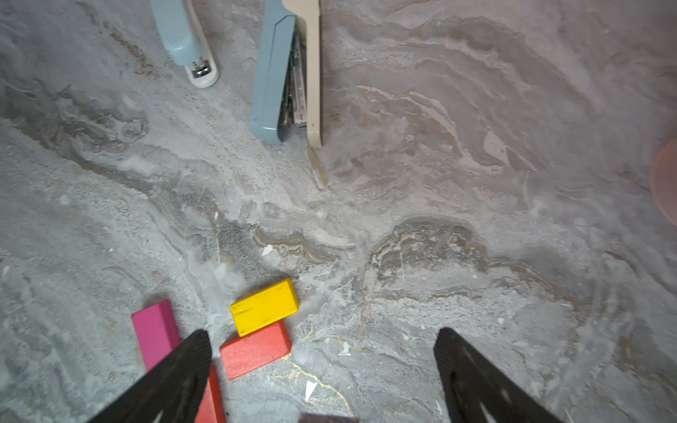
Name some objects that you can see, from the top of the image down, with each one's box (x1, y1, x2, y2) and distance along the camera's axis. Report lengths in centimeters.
1. blue stapler: [250, 0, 322, 148]; 22.2 cm
2. blue stapler: [150, 0, 219, 88]; 20.3 cm
3. yellow block: [230, 278, 299, 337]; 21.9 cm
4. red block: [132, 300, 226, 423]; 21.9 cm
5. magenta block: [132, 300, 181, 370]; 21.8 cm
6. red block: [219, 320, 292, 380]; 21.7 cm

